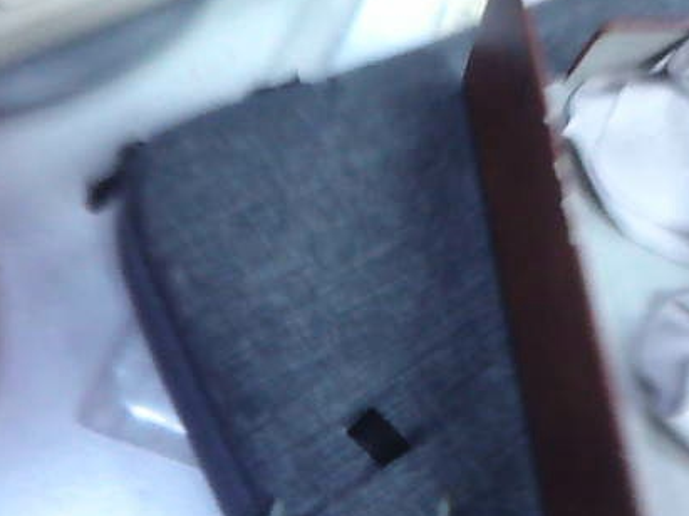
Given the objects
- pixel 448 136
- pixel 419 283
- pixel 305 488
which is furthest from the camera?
pixel 448 136

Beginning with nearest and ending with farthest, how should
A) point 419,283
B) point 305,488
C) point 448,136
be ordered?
point 305,488
point 419,283
point 448,136

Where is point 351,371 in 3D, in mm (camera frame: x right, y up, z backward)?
(2, -26, -179)

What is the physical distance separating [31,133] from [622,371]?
16.9 cm

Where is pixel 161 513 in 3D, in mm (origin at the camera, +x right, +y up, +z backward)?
(-40, -56, -180)

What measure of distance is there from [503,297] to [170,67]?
123 mm

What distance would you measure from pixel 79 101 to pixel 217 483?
116mm

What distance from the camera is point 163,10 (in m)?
0.24

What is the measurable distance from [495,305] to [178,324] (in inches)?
3.00

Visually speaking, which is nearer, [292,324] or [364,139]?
[292,324]

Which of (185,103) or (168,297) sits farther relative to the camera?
(185,103)

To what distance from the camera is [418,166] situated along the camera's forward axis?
20.6 cm

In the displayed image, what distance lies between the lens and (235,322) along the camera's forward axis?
0.18 m

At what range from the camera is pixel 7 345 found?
0.628ft

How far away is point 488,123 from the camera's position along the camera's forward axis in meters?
0.20

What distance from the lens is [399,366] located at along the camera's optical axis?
181 mm

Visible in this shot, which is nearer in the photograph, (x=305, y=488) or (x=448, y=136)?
(x=305, y=488)

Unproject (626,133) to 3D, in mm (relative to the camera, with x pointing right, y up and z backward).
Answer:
(80, 35, -208)

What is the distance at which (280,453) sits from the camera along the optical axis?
16.9cm

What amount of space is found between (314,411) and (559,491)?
55mm

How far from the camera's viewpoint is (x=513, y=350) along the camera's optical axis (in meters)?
0.19

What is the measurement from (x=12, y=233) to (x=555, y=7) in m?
0.17

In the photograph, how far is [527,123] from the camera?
0.544 ft
